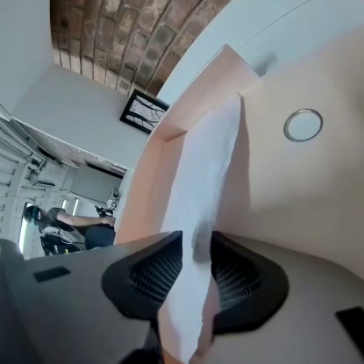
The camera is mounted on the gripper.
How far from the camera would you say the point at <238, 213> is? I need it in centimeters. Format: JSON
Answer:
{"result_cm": 10.0}
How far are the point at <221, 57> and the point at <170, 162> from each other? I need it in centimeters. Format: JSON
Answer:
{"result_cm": 17.5}
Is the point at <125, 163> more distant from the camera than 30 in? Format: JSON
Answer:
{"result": false}
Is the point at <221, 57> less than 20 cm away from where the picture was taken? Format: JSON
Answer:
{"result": true}
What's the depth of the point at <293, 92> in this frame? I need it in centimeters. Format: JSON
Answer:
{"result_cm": 7.7}
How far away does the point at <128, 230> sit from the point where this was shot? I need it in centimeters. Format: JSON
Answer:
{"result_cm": 20.1}
